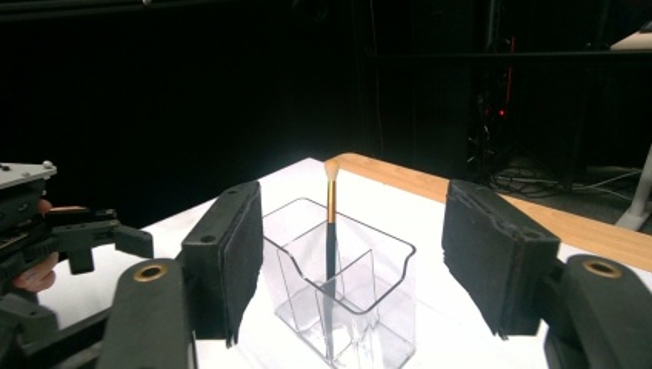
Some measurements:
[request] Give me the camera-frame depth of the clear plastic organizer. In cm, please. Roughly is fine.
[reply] 20 cm
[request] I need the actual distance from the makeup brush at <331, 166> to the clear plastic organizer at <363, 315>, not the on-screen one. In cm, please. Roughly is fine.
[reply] 12 cm
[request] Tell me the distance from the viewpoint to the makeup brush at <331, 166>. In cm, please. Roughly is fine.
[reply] 28 cm
